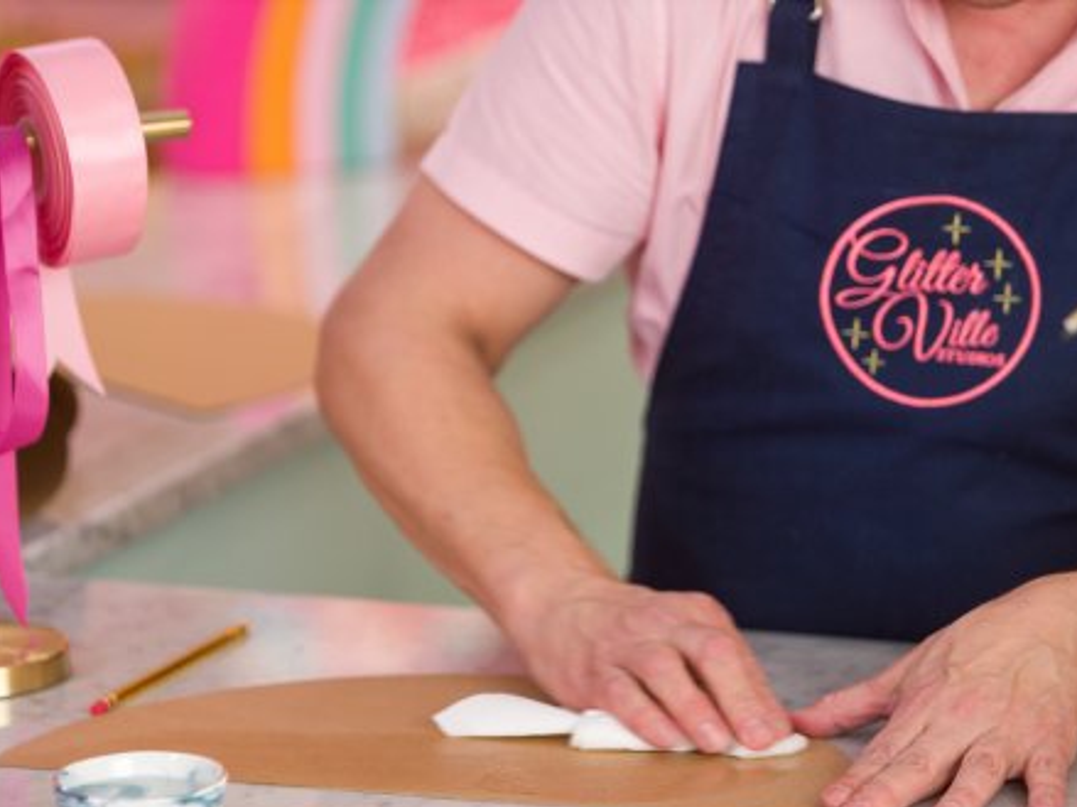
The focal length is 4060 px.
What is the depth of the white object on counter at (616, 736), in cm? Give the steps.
Endpoints: (438, 711), (806, 748)
True size ≈ 16.6 cm
Size in pixels = √((806 - 438)² + (748 - 711)²) = 370 px
Depth = focal length × true size / size in pixels = 4060 × 16.6 / 370 = 182.2 cm
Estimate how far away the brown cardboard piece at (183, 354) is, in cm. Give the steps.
Endpoints: (89, 345), (314, 367)
True size ≈ 14.8 cm
Size in pixels = √((314 - 89)² + (367 - 345)²) = 226 px
Depth = focal length × true size / size in pixels = 4060 × 14.8 / 226 = 265.9 cm
